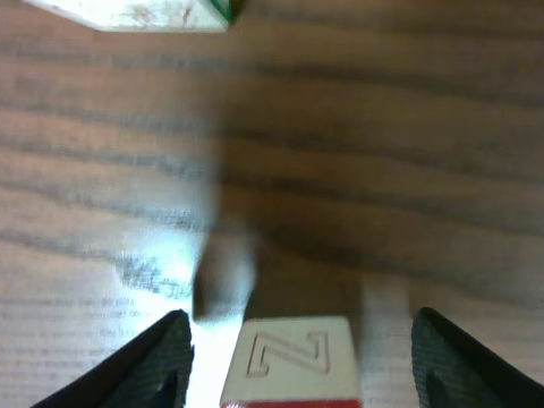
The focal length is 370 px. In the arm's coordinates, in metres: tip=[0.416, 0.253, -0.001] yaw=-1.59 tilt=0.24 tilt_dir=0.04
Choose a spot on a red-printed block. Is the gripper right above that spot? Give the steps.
Red-printed block: pixel (294, 372)
Where the gripper would land: (296, 337)
Error right in the image: about 0.000 m
Error up in the image: about 0.000 m
Image right, in the arm's axes = (cos(yaw), sin(yaw)) = (cos(-1.59), sin(-1.59)) = (-0.019, -1.000)
Image up, in the arm's axes = (-sin(yaw), cos(yaw)) = (1.000, -0.019)
Move = error right * image right + error up * image up = 0.000 * (-0.019, -1.000) + 0.000 * (1.000, -0.019) = (0.000, 0.000) m
Target = tip + move = (0.416, 0.253) + (0.000, 0.000) = (0.416, 0.253) m
Distance to move = sqrt(0.000^2 + 0.000^2) = 0.000 m
Lined up (within 0.02 m)? 0.000 < 0.02, so yes
